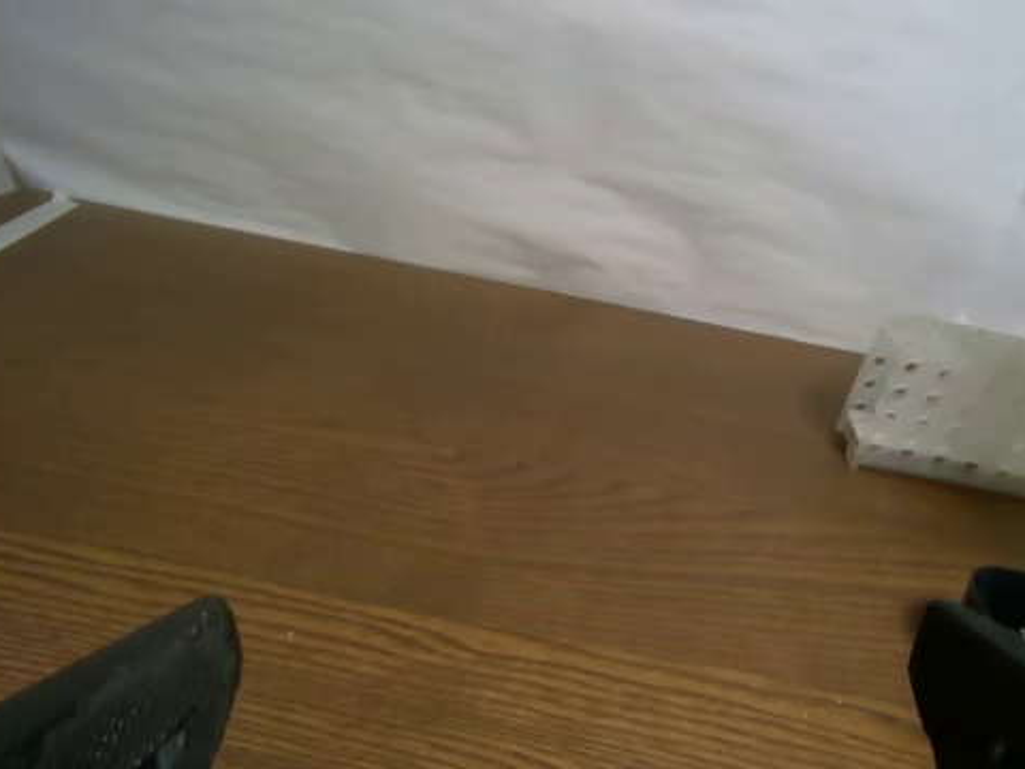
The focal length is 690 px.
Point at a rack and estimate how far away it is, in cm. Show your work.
Position in the image: (1002, 413)
Opposite edges: (991, 490), (1021, 339)
Size in pixels = sqrt((1021 - 991)^2 + (490 - 339)^2) = 154 px
Physical size: about 10.5 cm
Distance = focal length * physical size / size in pixels = 690 * 10.5 / 154 = 47.0 cm
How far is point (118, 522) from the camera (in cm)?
33.0
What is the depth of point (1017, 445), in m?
0.460
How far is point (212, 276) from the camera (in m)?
0.566
